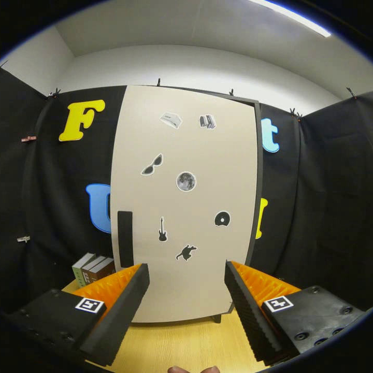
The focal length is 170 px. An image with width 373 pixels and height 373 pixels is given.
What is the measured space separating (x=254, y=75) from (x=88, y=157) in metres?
1.48

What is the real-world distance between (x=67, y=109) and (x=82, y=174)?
23.08 inches

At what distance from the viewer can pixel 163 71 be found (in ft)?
3.25

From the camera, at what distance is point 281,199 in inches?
44.02

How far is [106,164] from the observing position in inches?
35.08

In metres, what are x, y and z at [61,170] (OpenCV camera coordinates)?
(-0.780, -0.126, 0.845)

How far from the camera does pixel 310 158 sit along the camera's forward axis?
102.4 cm

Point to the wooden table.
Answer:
[183, 347]

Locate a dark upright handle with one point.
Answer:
[125,238]

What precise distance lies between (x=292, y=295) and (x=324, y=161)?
47.79 inches

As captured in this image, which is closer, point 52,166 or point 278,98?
point 52,166

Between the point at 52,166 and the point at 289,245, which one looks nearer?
the point at 52,166

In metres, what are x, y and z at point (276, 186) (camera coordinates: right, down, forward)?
(0.653, -0.003, 1.115)

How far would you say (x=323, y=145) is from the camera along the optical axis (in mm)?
849

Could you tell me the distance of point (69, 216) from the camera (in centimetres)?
82.6

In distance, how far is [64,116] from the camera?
2.797 ft

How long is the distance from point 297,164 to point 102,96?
1.54m

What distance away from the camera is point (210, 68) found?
102.9 centimetres

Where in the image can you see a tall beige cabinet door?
(188,156)
